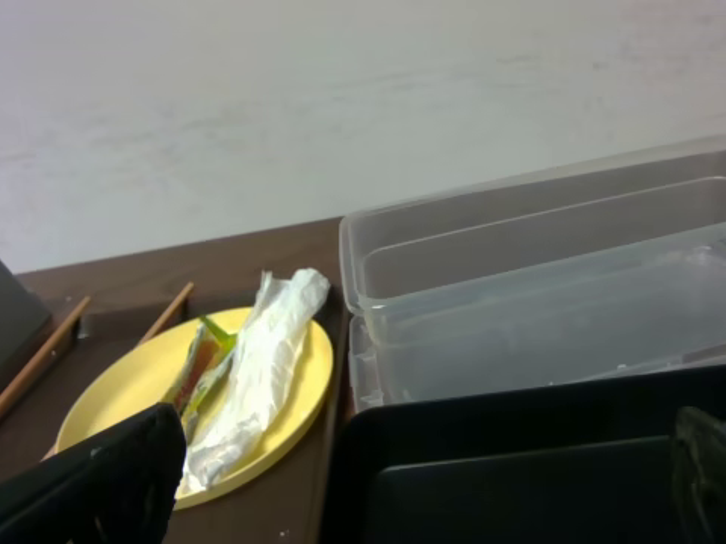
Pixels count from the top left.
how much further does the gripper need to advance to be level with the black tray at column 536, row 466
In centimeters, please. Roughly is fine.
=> 13 cm from the fingertips.
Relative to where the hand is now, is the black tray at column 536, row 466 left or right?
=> Looks like right.
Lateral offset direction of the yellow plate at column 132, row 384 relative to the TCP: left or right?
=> Hmm, left.
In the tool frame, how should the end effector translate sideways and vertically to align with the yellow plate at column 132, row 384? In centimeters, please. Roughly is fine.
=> Move 22 cm to the left and 16 cm down.
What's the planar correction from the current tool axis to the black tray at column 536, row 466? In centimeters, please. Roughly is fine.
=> Aligning the claw with the black tray at column 536, row 466 in the tool frame takes 6 cm to the right and 14 cm down.
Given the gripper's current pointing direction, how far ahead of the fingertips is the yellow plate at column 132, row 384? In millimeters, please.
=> 225 mm along the approach axis.
